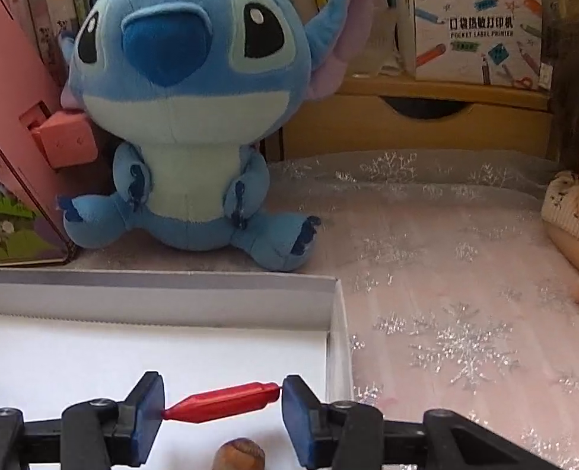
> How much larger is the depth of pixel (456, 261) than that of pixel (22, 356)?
Roughly 6.8 centimeters.
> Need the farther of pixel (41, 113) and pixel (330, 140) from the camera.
Pixel (330, 140), by depth.
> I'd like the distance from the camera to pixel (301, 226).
Maybe 26.0 centimeters.
